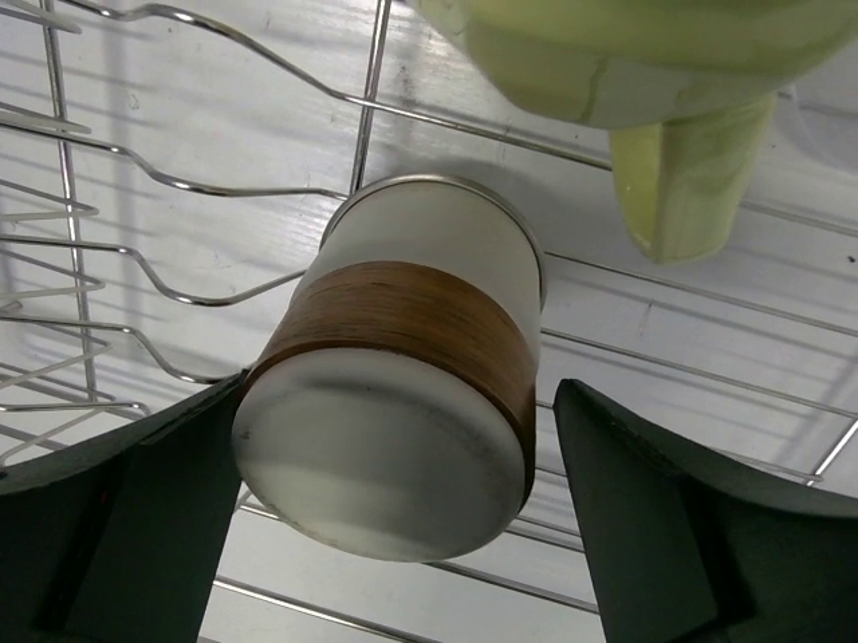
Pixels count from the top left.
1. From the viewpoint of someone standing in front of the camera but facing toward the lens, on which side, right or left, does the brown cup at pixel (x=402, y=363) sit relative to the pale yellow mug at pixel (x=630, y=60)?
right
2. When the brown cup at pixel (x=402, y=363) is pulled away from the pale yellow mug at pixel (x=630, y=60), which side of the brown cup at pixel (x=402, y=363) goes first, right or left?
left
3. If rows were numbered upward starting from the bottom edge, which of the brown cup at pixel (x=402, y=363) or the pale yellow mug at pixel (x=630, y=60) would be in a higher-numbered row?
the pale yellow mug
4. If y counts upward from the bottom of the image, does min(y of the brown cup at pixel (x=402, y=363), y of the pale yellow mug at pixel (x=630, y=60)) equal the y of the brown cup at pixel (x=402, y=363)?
yes
